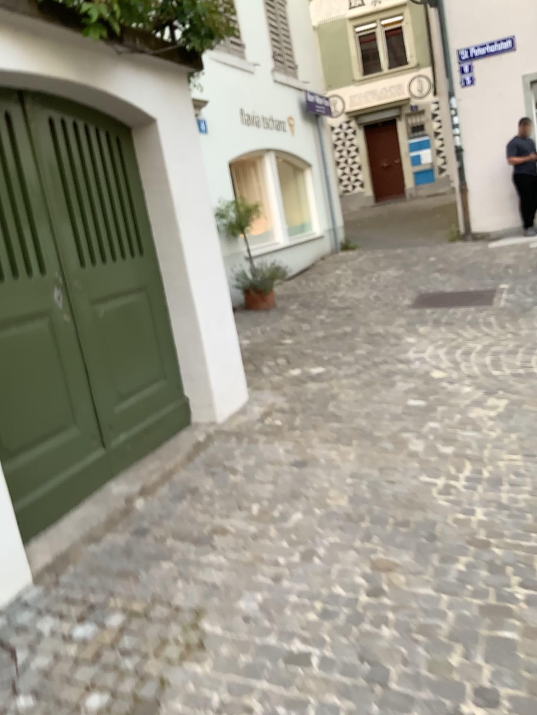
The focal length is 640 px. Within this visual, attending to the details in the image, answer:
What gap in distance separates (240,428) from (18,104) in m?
2.08

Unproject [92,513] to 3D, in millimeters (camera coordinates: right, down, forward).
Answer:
(-797, 709, 2916)

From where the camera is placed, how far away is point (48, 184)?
3006mm

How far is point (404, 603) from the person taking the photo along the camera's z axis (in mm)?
2132

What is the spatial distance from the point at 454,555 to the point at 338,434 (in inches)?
51.3

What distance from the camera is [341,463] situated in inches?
127

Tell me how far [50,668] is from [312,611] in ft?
2.75

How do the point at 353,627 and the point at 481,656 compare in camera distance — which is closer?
the point at 481,656

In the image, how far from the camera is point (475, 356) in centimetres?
472

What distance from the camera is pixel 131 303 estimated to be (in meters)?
3.57

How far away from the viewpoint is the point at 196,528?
2731 mm

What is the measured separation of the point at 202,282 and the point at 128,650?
2.27m

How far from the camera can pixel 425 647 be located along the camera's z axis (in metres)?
1.93

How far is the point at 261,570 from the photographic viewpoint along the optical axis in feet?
7.86

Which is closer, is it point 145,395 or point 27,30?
point 27,30

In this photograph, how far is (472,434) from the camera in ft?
11.2

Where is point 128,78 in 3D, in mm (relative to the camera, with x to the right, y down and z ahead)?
(-732, -1458, 3326)

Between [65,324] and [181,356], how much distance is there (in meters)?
0.92

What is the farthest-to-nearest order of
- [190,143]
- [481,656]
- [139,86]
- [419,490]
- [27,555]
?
[190,143] → [139,86] → [419,490] → [27,555] → [481,656]

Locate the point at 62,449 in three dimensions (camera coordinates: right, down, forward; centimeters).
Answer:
(-95, 42, 296)

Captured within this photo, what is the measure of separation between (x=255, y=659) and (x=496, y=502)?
1.28 meters

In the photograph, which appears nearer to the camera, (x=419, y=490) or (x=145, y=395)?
(x=419, y=490)

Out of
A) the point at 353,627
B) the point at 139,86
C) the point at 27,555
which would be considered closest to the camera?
the point at 353,627
